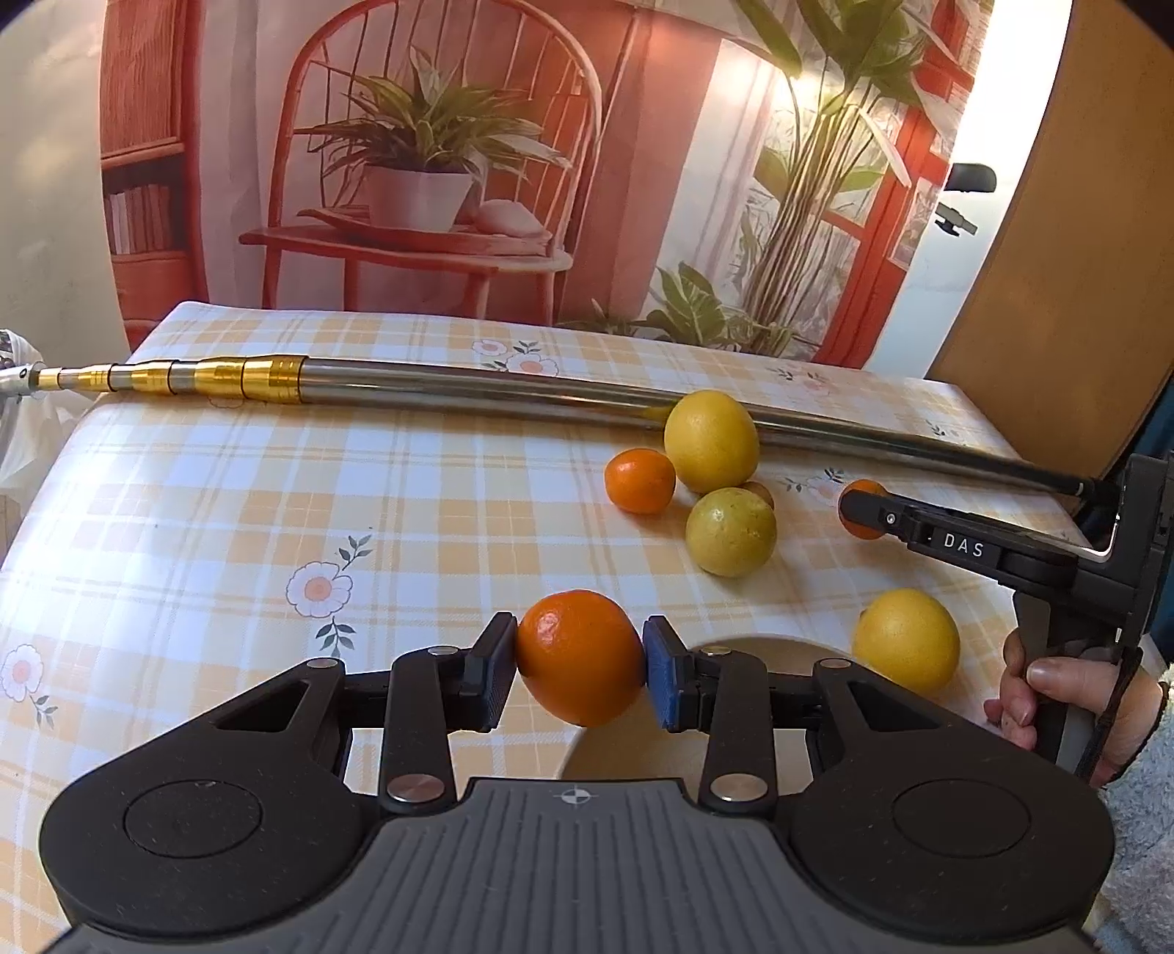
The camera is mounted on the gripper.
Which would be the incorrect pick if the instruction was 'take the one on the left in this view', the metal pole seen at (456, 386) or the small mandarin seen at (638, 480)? The small mandarin
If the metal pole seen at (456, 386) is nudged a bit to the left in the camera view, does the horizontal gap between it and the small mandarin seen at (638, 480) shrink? No
